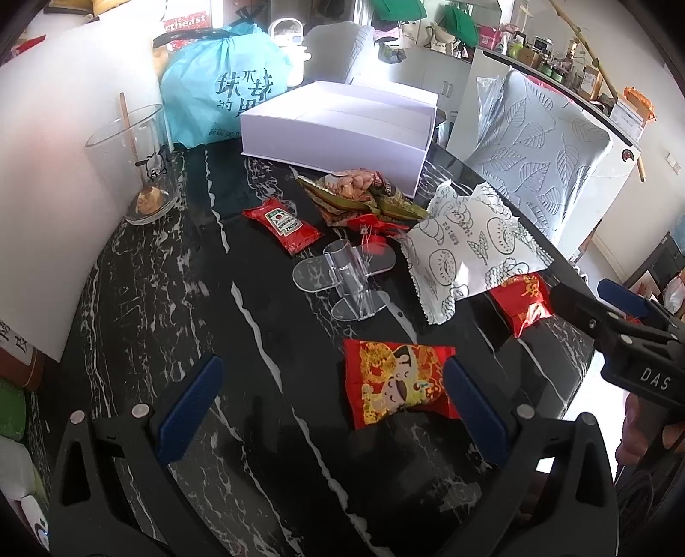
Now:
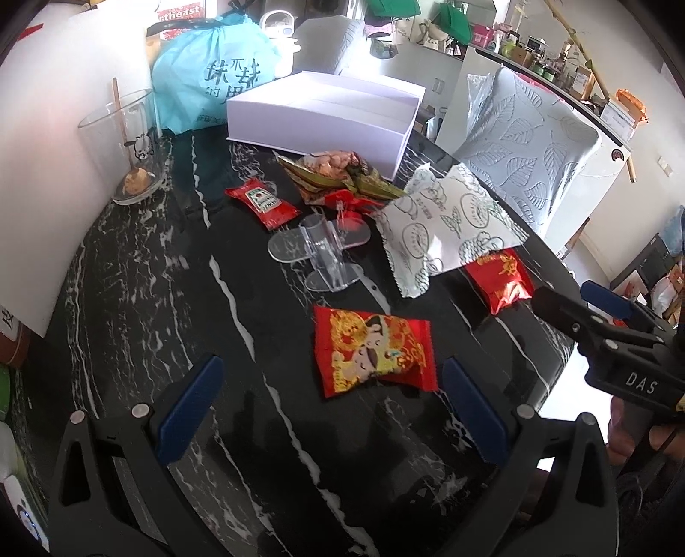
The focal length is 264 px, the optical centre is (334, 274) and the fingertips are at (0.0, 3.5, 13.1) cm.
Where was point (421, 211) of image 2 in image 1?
[447, 236]
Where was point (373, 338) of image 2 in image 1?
[401, 369]
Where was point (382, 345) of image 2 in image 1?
[411, 376]
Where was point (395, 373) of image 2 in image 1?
[423, 404]
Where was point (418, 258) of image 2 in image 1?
[446, 285]
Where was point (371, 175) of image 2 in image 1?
[394, 196]
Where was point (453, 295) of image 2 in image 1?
[478, 320]
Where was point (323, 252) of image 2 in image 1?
[348, 278]
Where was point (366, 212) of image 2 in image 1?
[390, 234]
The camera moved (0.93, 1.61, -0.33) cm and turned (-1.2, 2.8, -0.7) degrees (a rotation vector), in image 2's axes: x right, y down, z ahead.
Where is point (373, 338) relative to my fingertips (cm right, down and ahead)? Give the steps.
Match in image 1: (401, 369)
Lens distortion: too large to triangulate
Depth by eye ~ 15.1 cm
Right of the camera = (x - centre x) * depth / focal length = (373 - 334) * 15.1 / 264 = 2.2 cm
Down from the camera = (y - centre y) * depth / focal length = (338 - 274) * 15.1 / 264 = 3.7 cm
From the fingertips = (right, down, depth) - fingertips = (2.2, 3.7, 15.1) - (0.0, 3.5, 13.1) = (2.2, 0.2, 2.0) cm
Would the fingertips close on that exact spot? no
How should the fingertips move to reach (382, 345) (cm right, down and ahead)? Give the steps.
Match in image 1: (411, 376)
Lens distortion: too large to triangulate
Depth by eye ~ 14.7 cm
Right of the camera ~ 2.8 cm
Down from the camera ~ 4.1 cm
From the fingertips = (right, down, depth) - fingertips = (2.8, 4.1, 14.7) - (0.0, 3.5, 13.1) = (2.8, 0.6, 1.6) cm
Would the fingertips close on that exact spot? maybe
